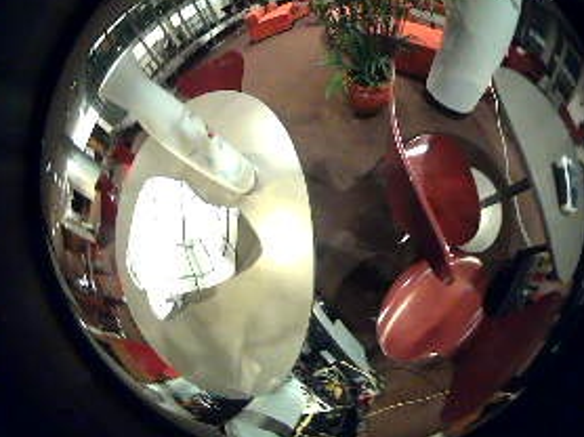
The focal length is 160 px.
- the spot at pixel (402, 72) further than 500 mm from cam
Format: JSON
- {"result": true}
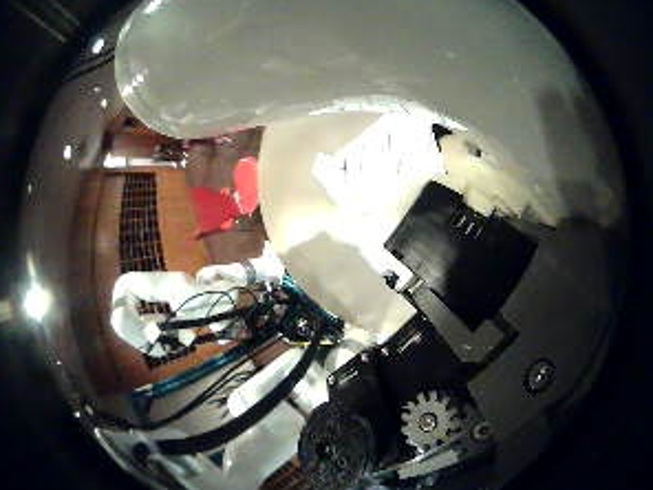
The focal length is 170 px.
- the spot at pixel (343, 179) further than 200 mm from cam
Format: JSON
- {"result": true}
